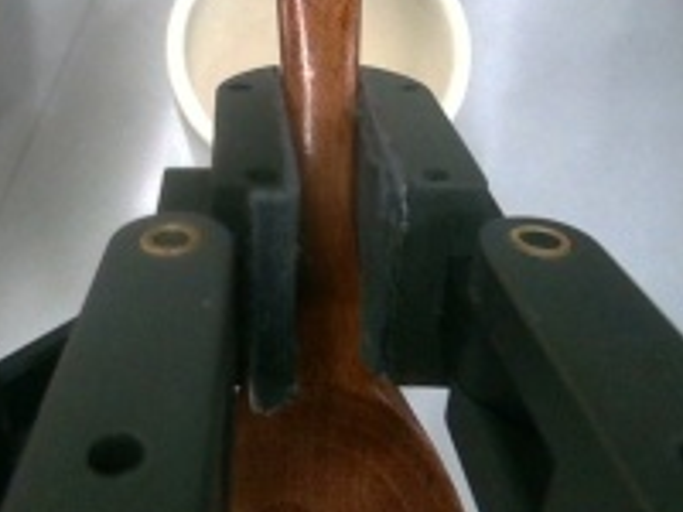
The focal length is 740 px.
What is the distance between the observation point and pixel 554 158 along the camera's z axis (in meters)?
0.227

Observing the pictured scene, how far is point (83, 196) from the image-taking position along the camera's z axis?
0.688ft

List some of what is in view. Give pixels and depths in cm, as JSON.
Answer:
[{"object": "wooden spoon", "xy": [322, 49], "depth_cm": 9.6}]

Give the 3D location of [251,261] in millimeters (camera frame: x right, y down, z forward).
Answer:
(-11, 1, 86)

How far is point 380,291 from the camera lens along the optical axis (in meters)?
0.093

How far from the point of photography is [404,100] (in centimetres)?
10.6

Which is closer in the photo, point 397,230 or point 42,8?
point 397,230

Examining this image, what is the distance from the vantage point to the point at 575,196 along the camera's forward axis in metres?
0.225

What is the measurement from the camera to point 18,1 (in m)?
0.221

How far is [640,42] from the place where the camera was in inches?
9.42

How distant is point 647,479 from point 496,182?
0.176 metres

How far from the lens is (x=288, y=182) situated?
8.7cm

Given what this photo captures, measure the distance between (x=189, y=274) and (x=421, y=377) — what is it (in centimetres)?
3.5

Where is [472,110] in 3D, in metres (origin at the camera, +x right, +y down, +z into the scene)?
(0.039, -0.044, 0.228)

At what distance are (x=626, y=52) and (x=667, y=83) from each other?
1.5 centimetres

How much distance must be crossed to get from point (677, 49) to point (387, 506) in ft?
0.641

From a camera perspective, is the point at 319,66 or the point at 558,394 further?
the point at 319,66
